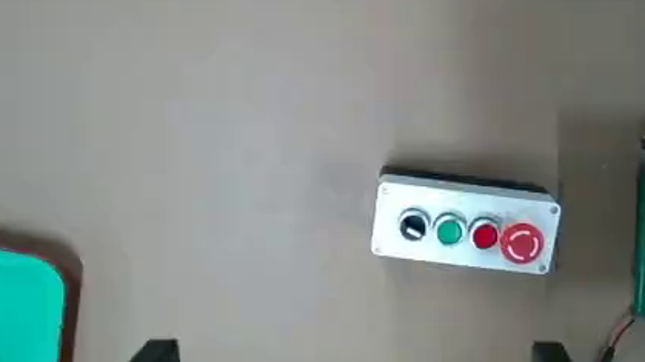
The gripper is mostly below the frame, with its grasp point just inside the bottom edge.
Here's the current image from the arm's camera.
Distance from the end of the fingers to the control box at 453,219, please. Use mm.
It's 397 mm.

